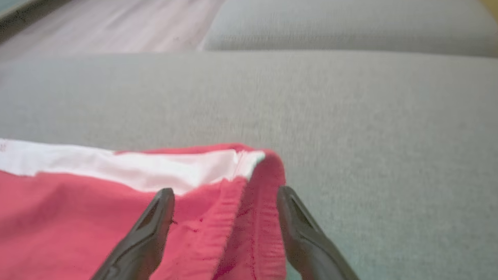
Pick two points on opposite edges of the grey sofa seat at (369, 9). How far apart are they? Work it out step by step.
Real size ≈ 50.7 cm
Opposite edges: (222, 6), (488, 13)
Apparent size = √((488 - 222)² + (13 - 6)²) = 266 px
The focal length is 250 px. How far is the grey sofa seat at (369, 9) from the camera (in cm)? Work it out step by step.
Depth = focal length · real size / apparent size = 250 · 50.7 / 266 = 47.7 cm
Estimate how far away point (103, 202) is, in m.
0.176
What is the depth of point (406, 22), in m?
0.416
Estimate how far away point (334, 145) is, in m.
0.207
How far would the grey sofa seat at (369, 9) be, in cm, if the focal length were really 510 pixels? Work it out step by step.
Depth = focal length · real size / apparent size = 510 · 50.7 / 266 = 97.2 cm
